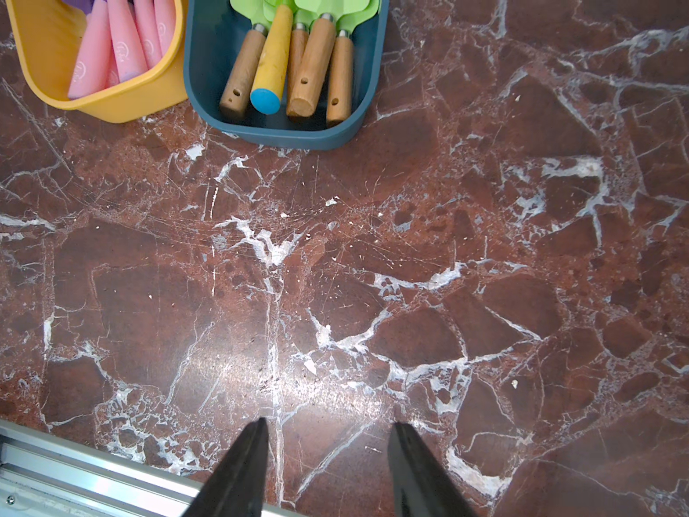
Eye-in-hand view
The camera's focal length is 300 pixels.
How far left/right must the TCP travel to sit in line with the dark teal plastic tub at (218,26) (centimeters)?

left: 10.6 cm

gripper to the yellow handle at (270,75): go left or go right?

left

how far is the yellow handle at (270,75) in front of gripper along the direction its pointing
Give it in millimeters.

225 mm

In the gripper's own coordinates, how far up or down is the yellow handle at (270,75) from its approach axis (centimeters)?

up: 11.0 cm

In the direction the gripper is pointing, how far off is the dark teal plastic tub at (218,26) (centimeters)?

28.2 cm

